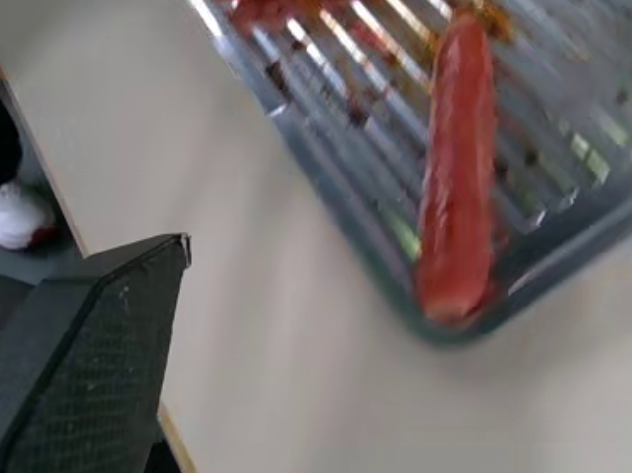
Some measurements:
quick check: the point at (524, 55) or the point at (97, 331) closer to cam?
the point at (97, 331)
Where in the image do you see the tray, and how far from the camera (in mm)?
(536, 29), 254 mm
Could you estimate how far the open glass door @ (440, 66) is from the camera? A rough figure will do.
can't see any open glass door
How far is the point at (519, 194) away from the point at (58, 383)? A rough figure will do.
~176 mm
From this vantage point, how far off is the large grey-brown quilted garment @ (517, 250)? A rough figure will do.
no large grey-brown quilted garment in this image
